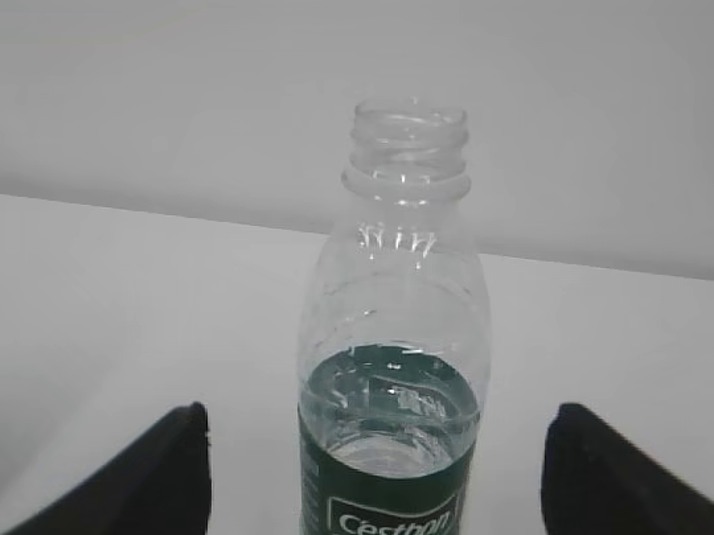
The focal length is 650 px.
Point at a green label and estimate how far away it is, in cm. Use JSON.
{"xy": [381, 534], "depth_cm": 19.5}
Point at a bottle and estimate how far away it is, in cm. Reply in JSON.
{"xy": [396, 330], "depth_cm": 17.2}
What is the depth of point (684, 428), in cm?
31.4
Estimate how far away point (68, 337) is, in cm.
35.9
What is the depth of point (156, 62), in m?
0.433
